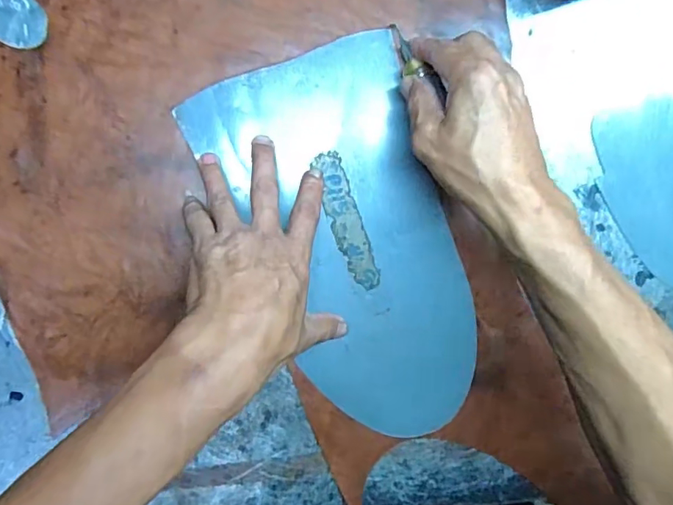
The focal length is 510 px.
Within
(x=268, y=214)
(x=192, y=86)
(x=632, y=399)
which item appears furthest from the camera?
(x=192, y=86)

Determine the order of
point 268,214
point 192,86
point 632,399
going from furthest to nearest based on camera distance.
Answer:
point 192,86 → point 268,214 → point 632,399

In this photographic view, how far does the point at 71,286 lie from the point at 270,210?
165mm

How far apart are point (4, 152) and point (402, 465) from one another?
38.5cm

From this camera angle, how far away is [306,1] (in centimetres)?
37.2

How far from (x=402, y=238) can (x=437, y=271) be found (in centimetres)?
3.9

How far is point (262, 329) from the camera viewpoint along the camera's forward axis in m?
0.285

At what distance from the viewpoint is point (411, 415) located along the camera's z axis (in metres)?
0.406

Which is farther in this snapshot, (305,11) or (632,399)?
(305,11)

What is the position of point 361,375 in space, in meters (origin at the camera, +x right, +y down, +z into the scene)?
(0.020, 0.098, 0.404)

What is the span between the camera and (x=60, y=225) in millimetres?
370

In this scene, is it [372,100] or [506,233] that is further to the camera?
[372,100]

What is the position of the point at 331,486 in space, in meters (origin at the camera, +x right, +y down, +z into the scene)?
(-0.004, 0.190, 0.410)

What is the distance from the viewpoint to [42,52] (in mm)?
359

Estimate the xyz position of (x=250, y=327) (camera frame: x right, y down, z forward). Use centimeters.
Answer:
(-4.8, 4.1, 28.0)

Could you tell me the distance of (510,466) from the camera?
1.379 feet

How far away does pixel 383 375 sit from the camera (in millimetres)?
406

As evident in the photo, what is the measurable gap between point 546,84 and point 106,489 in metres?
0.399

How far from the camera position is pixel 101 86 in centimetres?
36.3

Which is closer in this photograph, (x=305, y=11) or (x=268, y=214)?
(x=268, y=214)

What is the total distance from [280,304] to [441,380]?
172mm

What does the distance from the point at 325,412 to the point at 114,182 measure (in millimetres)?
238

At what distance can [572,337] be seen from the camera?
29.0cm
